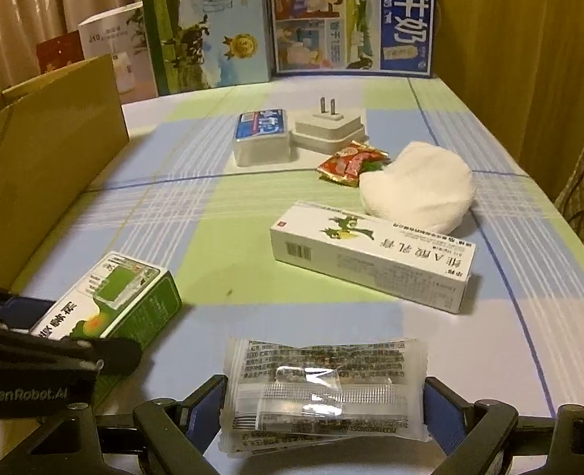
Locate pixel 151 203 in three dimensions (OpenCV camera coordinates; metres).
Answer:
(-0.133, -0.034, 0.352)

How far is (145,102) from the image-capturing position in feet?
2.130

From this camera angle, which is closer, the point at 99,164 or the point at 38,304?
the point at 38,304

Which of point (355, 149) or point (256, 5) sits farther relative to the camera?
point (256, 5)

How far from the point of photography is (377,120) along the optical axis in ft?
1.524

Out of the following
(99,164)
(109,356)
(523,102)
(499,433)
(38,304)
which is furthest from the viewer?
(523,102)

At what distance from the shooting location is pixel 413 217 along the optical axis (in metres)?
0.262

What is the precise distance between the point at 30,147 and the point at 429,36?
614 mm

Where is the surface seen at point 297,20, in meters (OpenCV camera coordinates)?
(0.002, -0.382, 0.604)

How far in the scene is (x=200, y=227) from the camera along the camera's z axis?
310 mm

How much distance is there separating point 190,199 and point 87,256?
10.7 centimetres

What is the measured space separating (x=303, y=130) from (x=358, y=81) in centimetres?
28.0

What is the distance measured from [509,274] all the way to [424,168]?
0.337ft

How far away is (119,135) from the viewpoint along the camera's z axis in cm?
46.5

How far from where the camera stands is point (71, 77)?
34.5 centimetres

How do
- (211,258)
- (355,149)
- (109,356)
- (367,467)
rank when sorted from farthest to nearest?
1. (355,149)
2. (211,258)
3. (109,356)
4. (367,467)

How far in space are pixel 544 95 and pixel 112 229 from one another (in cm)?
89.0

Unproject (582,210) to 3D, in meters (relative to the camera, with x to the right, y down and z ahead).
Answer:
(0.647, -0.086, 0.692)

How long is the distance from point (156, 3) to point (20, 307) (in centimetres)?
56.9

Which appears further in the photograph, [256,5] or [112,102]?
[256,5]

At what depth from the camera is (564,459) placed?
0.167 feet

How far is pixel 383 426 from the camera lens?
11.2 cm

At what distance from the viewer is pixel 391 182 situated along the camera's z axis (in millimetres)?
290
